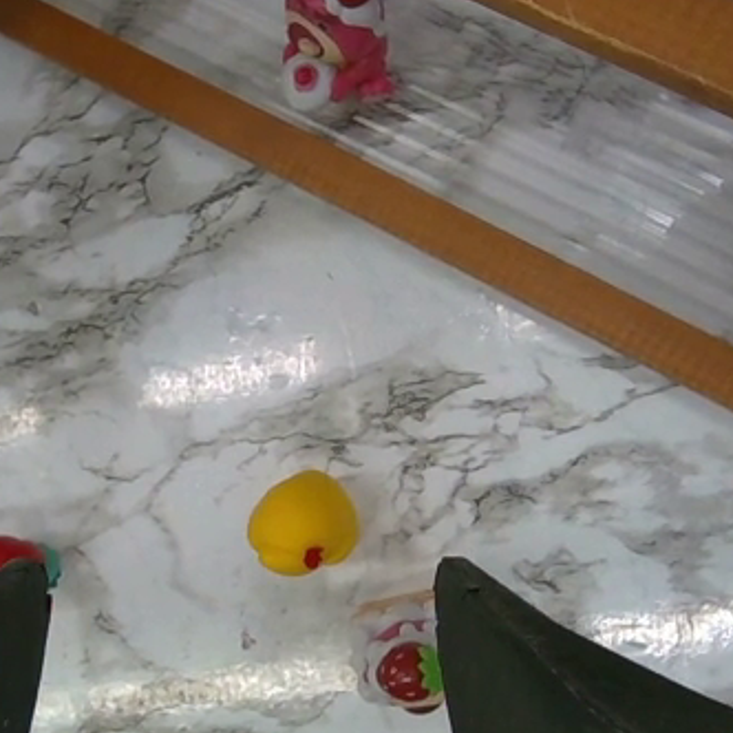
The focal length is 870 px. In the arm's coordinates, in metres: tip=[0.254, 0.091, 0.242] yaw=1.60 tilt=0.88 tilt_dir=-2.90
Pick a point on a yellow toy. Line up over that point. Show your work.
Yellow toy: pixel (303, 526)
Where the gripper would land: (398, 501)
Gap right in the image ≈ -0.030 m
Gap up in the image ≈ -0.006 m
Image right, in the arm's axes = (cos(yaw), sin(yaw)) = (cos(1.60), sin(1.60)) = (-0.029, 1.000)
Image up, in the arm's axes = (-sin(yaw), cos(yaw)) = (-1.000, -0.029)
Move = gap right · image right + gap up · image up = -0.030 · (-0.029, 1.000) + (-0.006) · (-1.000, -0.029) = (0.007, -0.030) m
Goal = tip + move = (0.254, 0.091) + (0.007, -0.030) = (0.261, 0.061) m
Length of the move = √(0.007² + (-0.030)²) = 0.031 m
Lined up before the move (within 0.02 m)? 0.031 ≥ 0.02, so no
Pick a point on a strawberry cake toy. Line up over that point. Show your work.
Strawberry cake toy: pixel (338, 47)
Where the gripper would land: (398, 501)
Gap right in the image ≈ -0.011 m
Gap up in the image ≈ 0.164 m
Image right, in the arm's axes = (cos(yaw), sin(yaw)) = (cos(1.60), sin(1.60)) = (-0.029, 1.000)
Image up, in the arm's axes = (-sin(yaw), cos(yaw)) = (-1.000, -0.029)
Move = gap right · image right + gap up · image up = -0.011 · (-0.029, 1.000) + 0.164 · (-1.000, -0.029) = (-0.164, -0.016) m
Goal = tip + move = (0.254, 0.091) + (-0.164, -0.016) = (0.090, 0.075) m
Length of the move = √((-0.164)² + (-0.016)²) = 0.165 m
Lined up before the move (within 0.02 m)? 0.165 ≥ 0.02, so no
